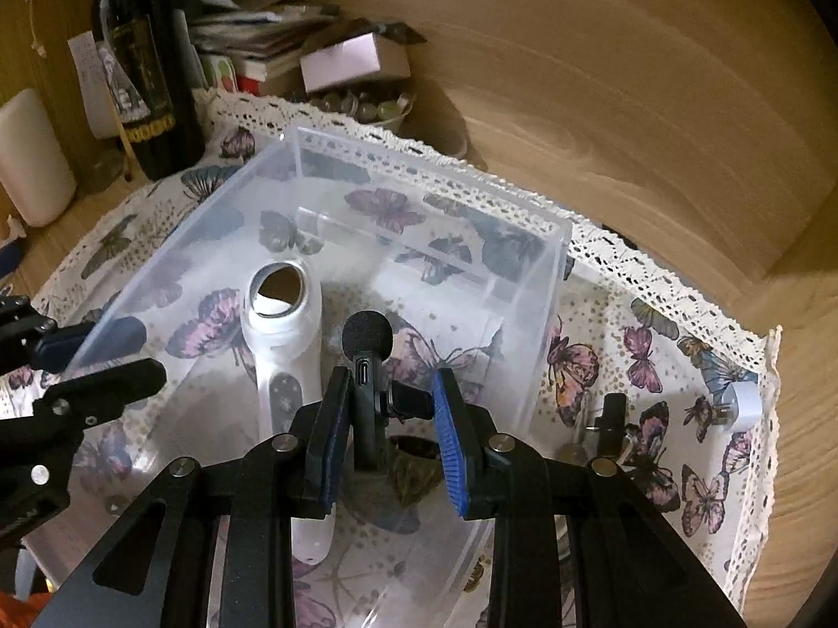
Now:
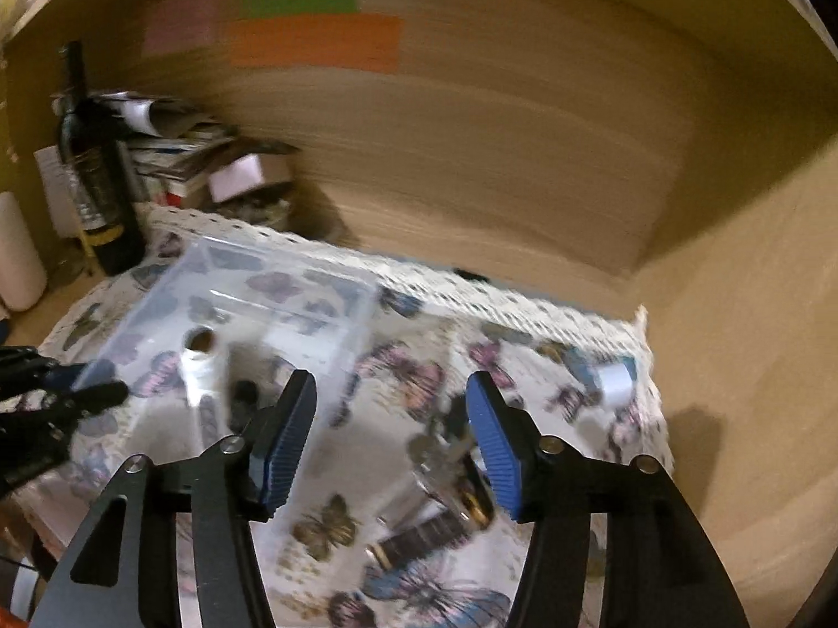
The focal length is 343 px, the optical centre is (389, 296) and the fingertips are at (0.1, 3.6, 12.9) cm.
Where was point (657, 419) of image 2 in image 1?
[769, 454]
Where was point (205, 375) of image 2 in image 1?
[285, 344]
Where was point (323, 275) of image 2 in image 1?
[452, 202]
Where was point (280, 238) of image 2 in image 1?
[398, 144]
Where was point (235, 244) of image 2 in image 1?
[332, 146]
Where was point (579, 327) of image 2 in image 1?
[717, 328]
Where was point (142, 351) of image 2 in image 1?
[187, 286]
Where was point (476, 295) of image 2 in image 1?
[631, 265]
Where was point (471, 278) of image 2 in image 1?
[626, 242]
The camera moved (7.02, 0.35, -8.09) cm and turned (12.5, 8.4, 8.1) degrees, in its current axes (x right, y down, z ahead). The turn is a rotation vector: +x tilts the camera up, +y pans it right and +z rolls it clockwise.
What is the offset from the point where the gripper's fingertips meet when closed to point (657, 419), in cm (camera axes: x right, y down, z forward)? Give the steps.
Same point in image 1: (769, 454)
Lens distortion: too large to triangulate
Depth: about 20.8 cm
Right of the camera: about 22.5 cm
Down from the camera: about 10.4 cm
Offset = (right, down, depth) - fingertips = (22.5, 10.4, 20.8) - (0.1, 3.6, 12.9) = (22.4, 6.8, 7.9) cm
Between the fingers? no
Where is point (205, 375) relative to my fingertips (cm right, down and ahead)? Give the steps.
Same point in image 1: (285, 344)
Lens distortion: too large to triangulate
Depth: about 21.3 cm
Right of the camera: about -13.0 cm
Down from the camera: about 5.7 cm
Offset = (right, down, depth) - fingertips = (-13.0, 5.7, 21.3) - (0.1, 3.6, 12.9) = (-13.1, 2.1, 8.4) cm
Between the fingers? no
